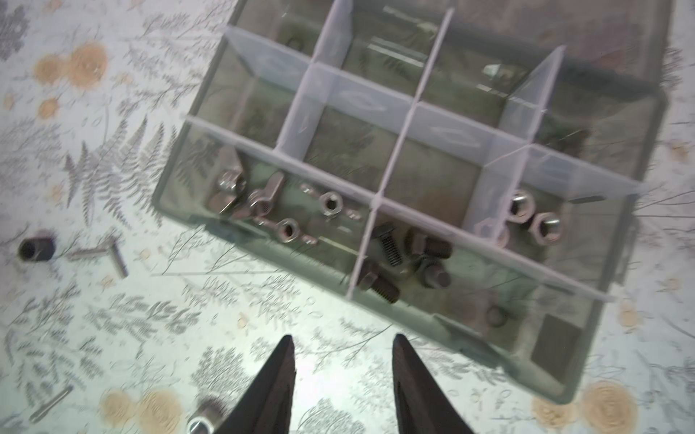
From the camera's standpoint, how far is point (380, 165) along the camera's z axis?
0.212m

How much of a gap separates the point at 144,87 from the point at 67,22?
0.113 m

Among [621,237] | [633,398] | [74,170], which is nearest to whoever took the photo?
[621,237]

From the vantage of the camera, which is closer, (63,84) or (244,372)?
(244,372)

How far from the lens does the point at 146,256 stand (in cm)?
22.3

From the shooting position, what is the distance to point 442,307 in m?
0.200

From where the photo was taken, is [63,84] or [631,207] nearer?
[631,207]

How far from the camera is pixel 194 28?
239 mm

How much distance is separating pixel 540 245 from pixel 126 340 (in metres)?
0.363

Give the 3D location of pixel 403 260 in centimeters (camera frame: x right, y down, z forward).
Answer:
(5.0, 3.7, 20.2)

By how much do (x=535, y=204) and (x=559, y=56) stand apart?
100mm

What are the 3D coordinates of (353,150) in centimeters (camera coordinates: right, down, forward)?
(0.9, -5.1, 21.5)

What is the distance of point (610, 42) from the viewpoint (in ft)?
0.683

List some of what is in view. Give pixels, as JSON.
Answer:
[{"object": "organiser box", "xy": [308, 263]}]

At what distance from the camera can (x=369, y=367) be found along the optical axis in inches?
7.91

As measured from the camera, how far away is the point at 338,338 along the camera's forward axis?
8.07 inches

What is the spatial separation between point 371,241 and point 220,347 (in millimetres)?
156

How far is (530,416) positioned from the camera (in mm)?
190
